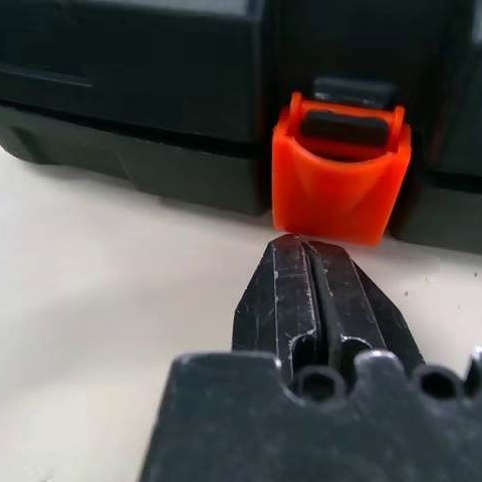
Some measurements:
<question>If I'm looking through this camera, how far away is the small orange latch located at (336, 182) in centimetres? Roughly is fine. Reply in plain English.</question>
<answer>I'd estimate 8 cm.</answer>
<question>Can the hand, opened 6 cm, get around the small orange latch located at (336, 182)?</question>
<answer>Yes</answer>
